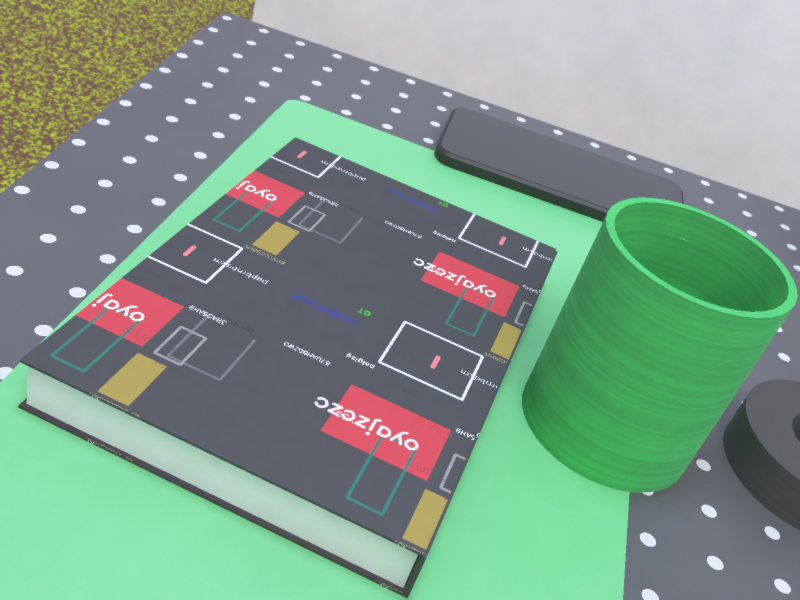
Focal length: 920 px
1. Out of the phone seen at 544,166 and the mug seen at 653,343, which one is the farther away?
The phone sits farther back.
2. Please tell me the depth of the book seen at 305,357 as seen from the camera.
About 310 millimeters.
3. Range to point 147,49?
Close to 2332 millimeters.
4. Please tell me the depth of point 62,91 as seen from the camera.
Maybe 2048 millimeters.
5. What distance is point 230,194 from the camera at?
About 377 millimeters from the camera.
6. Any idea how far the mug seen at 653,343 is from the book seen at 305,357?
Close to 114 millimeters.
